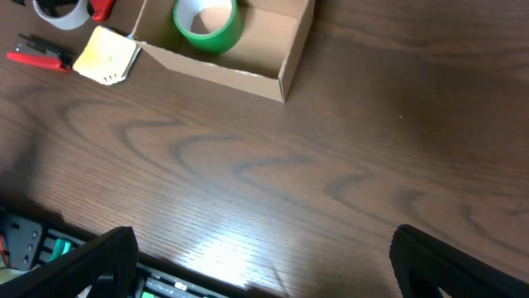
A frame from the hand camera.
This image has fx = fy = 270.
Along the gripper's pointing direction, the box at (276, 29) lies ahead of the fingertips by 0.366 meters.
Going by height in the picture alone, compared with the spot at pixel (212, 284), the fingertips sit higher.
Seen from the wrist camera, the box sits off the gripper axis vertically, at 0.066 meters up.
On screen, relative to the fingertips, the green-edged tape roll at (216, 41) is higher.
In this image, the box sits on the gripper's right.
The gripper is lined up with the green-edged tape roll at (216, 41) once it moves 0.065 meters left and 0.051 meters up.
